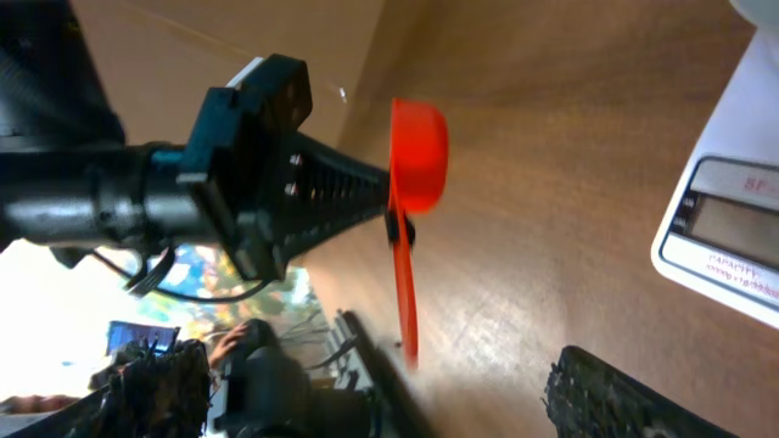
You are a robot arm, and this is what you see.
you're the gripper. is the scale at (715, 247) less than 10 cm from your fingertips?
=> nope
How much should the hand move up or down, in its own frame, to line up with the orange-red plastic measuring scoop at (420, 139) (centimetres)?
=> Move the gripper 2.9 cm up.
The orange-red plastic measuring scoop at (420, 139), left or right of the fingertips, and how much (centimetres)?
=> About 1.5 cm to the right.
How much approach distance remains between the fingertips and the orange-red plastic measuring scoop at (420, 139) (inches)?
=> Close to 4.2 in.
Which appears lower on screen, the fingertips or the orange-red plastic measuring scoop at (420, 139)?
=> The fingertips are lower in the image.
